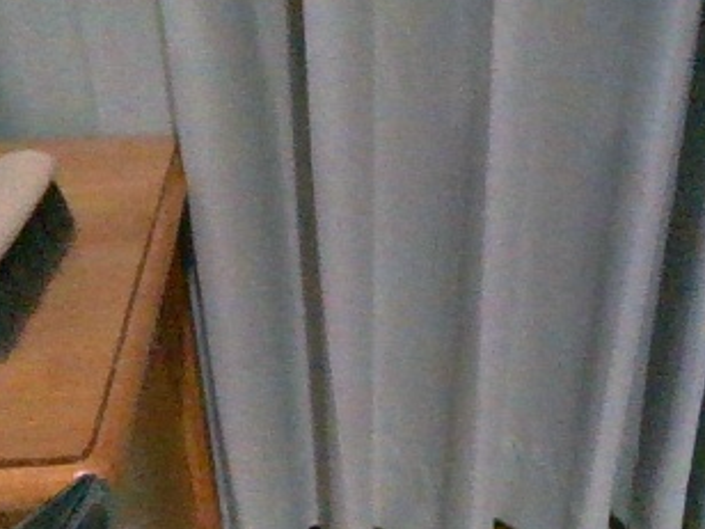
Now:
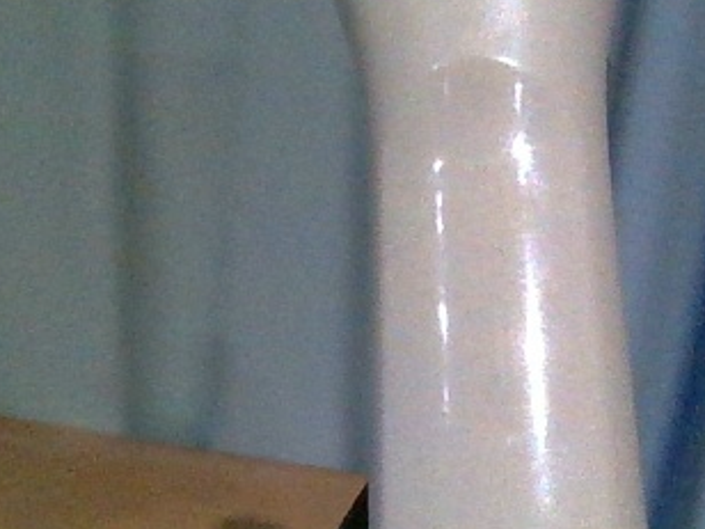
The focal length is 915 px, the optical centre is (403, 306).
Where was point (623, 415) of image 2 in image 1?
moved
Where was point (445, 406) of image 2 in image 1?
moved
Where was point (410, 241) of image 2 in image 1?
moved
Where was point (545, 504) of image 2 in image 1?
moved
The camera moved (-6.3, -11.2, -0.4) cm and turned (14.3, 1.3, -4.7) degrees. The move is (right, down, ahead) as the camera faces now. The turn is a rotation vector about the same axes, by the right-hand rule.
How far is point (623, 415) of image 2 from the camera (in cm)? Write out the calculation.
In image 1: it moved, so can't triangulate
Estimated depth ≈ 7.7 cm
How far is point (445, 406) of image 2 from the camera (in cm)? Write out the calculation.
In image 1: it moved, so can't triangulate
Estimated depth ≈ 7.4 cm
